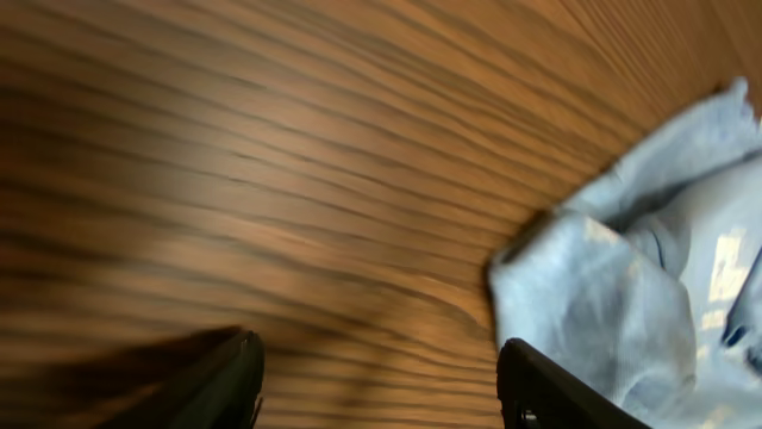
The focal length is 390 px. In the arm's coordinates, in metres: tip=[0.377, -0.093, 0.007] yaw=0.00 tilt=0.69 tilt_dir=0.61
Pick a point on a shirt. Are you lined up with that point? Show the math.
Shirt: pixel (631, 286)
Going straight down, the gripper lands at: (340, 327)
Gap right in the image ≈ 0.108 m
Gap up in the image ≈ 0.003 m
Image right, in the arm's axes = (cos(yaw), sin(yaw)) = (cos(0.00), sin(0.00)) = (1.000, 0.000)
Image up, in the arm's axes = (-sin(yaw), cos(yaw)) = (0.000, 1.000)
Move = gap right * image right + gap up * image up = 0.108 * (1.000, 0.000) + 0.003 * (0.000, 1.000) = (0.108, 0.003) m
Goal = tip + move = (0.377, -0.093) + (0.108, 0.003) = (0.485, -0.090) m
Distance to move = sqrt(0.108^2 + 0.003^2) = 0.108 m
Lined up (within 0.02 m)? 0.108 >= 0.02, so no
